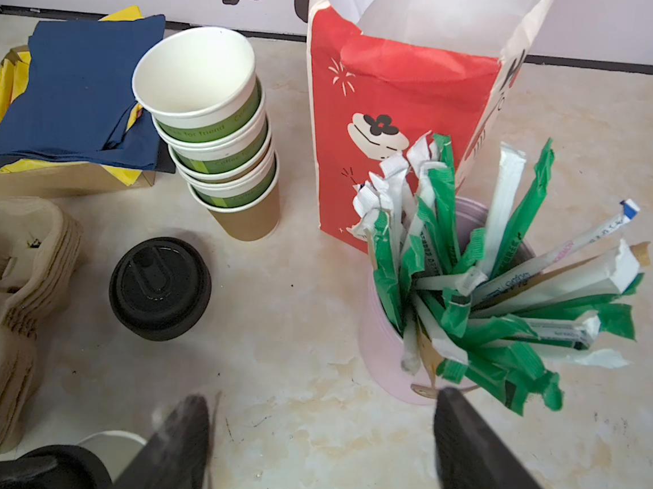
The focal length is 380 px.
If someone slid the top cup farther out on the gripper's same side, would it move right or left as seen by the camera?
Left.
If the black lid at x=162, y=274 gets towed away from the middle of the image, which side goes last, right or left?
Right.
